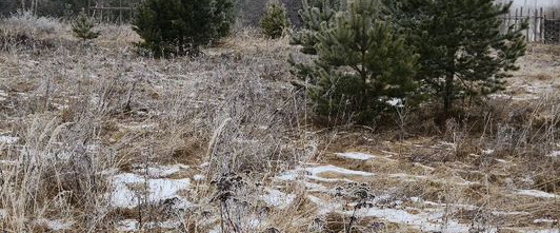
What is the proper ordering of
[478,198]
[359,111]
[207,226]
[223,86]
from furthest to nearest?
[223,86] → [359,111] → [478,198] → [207,226]

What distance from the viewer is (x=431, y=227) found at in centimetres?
409

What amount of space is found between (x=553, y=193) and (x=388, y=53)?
8.41ft

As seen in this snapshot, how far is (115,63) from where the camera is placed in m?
12.1

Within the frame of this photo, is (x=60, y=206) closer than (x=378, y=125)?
Yes

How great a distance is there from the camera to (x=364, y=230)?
402 cm

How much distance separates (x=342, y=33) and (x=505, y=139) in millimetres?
1887

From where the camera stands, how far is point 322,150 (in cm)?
628

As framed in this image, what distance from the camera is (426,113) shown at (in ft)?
26.8

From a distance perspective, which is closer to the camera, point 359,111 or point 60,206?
point 60,206

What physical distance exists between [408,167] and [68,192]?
2721mm

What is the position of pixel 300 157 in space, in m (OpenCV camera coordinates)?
(0.16, 0.31, 5.46)

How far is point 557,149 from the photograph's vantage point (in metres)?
6.52

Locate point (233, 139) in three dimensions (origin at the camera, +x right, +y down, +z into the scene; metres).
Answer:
(-0.32, 0.16, 4.94)

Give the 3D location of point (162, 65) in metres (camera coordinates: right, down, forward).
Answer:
(-2.14, -0.93, 13.19)

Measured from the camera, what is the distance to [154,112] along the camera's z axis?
23.6 ft

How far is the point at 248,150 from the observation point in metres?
5.34

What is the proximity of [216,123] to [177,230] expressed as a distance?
2.49 metres

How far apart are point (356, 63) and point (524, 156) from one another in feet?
6.47

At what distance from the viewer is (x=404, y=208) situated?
4.52m

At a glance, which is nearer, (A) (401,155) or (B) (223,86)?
(A) (401,155)

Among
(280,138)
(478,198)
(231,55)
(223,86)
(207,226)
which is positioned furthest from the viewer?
(231,55)

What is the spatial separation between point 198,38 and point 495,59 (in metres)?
8.84
